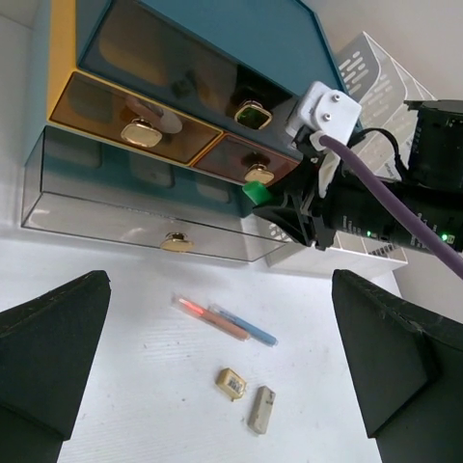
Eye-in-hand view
If the picture were rotated 90 degrees clockwise, would the orange pen at <187, 306> appear above or below the blue pen at <262, 337>?
Above.
Tracing a straight line with your finger from the orange pen at <187, 306> toward the blue pen at <262, 337>, do you move right or left?
Right.
